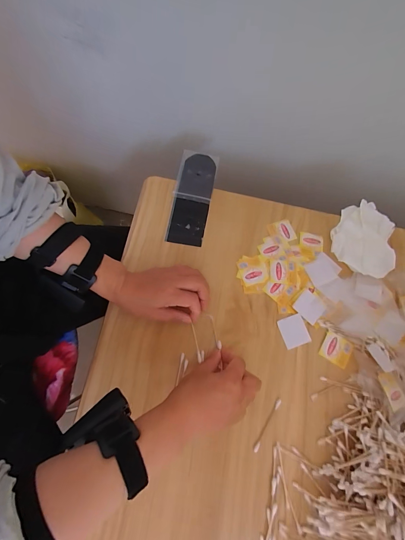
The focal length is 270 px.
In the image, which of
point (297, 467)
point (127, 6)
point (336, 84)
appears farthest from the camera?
point (297, 467)

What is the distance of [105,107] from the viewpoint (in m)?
0.530

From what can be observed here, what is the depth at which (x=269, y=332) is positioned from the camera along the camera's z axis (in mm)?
424

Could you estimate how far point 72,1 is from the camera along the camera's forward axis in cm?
31.8

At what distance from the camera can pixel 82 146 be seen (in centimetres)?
66.7

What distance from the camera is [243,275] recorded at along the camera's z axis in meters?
0.438

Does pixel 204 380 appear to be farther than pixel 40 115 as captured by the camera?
No

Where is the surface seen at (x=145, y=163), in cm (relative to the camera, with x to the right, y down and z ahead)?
(-14.9, -27.8, 67.9)

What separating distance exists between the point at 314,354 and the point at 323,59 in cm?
39.0

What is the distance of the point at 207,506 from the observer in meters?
0.368

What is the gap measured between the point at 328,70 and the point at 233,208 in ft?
0.733

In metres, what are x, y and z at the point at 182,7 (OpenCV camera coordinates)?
(-0.021, -0.268, 0.255)

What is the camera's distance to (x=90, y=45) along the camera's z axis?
1.269 feet

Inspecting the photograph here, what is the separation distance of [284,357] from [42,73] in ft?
2.171

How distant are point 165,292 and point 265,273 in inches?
6.74

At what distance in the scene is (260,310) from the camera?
1.410 feet

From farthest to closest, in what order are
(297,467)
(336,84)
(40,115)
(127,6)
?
(40,115)
(297,467)
(336,84)
(127,6)

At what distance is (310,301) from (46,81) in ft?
2.091

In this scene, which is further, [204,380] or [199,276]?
[199,276]

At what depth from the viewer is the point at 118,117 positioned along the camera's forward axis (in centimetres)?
54.8

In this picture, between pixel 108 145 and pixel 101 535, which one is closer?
pixel 101 535

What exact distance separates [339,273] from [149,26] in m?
0.443

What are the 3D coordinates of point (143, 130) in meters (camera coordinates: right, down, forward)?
(-0.130, -0.307, 0.570)
